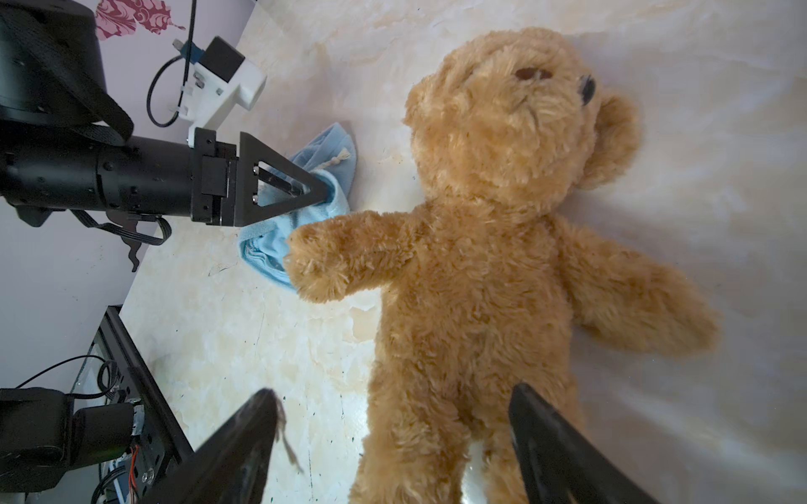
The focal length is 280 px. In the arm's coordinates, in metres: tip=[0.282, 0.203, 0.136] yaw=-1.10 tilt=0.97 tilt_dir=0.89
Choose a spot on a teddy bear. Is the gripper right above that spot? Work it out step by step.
Teddy bear: at (489, 274)
Where the gripper would land: (438, 389)
Offset right in the picture ≈ 0.027 m
Offset up in the picture ≈ 0.049 m
Picture right, in the arm's axes = (cos(yaw), sin(yaw)) = (cos(-1.10), sin(-1.10)) = (0.454, -0.891)
Picture up, in the arm's axes = (-sin(yaw), cos(yaw)) = (0.891, 0.454)
Move = offset right × picture right + offset up × picture up = 0.027 × (0.454, -0.891) + 0.049 × (0.891, 0.454) = (0.056, -0.002) m
New position = tip + move = (0.282, 0.203) + (0.056, -0.002) = (0.338, 0.201) m
Length of the move = √(0.056² + (-0.002)²) = 0.056 m
Lined up (within 0.02 m)? 0.056 ≥ 0.02, so no
